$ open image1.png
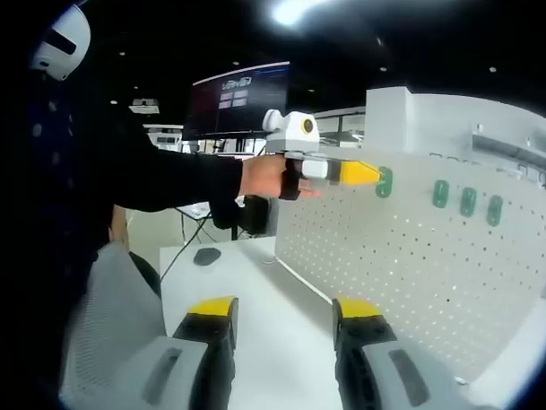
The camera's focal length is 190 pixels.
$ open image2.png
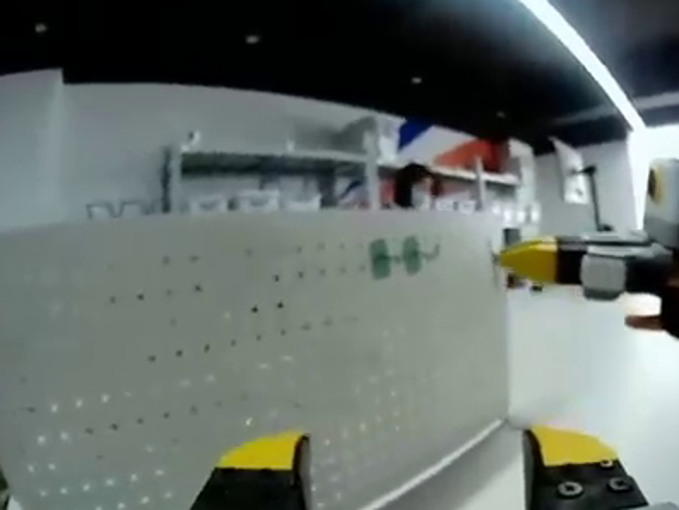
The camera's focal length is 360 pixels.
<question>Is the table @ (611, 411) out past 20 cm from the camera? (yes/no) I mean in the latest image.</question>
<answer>yes</answer>
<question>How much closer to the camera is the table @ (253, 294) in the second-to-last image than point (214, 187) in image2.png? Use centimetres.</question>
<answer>219.5</answer>
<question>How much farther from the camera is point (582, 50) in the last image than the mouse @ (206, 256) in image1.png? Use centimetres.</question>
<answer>151.3</answer>
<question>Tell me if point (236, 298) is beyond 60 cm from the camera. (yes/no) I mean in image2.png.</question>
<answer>no</answer>
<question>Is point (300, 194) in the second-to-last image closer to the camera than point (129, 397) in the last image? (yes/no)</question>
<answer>no</answer>
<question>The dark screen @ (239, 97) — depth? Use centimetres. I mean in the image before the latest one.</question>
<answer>73.9</answer>
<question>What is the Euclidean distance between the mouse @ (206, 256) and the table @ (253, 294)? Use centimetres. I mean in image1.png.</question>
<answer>23.0</answer>
